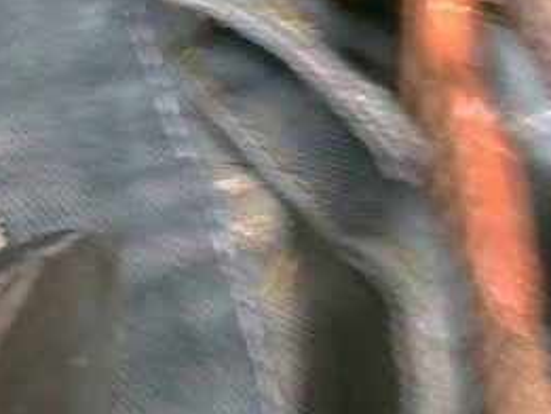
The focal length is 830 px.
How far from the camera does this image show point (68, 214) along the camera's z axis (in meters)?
0.126

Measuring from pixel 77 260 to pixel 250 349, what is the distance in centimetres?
4.1

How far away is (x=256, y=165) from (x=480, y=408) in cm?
5.1

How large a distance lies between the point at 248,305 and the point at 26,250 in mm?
46

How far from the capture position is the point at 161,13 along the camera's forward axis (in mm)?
140

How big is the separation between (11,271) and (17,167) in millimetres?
55

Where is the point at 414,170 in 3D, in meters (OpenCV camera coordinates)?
(0.020, -0.005, 0.117)

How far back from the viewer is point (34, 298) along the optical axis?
76mm

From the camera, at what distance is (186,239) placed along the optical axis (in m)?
0.126

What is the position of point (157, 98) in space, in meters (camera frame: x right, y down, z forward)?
(-0.019, -0.017, 0.135)

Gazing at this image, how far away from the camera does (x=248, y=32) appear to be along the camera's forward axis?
133mm

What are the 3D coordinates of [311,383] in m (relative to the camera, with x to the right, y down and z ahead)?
(0.005, 0.025, 0.119)

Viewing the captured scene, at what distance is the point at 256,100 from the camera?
0.135 metres

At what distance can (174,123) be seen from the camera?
13.3 cm

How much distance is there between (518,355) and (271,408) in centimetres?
3.6

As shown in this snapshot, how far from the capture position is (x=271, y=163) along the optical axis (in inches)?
5.14

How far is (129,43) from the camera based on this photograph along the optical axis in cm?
13.7
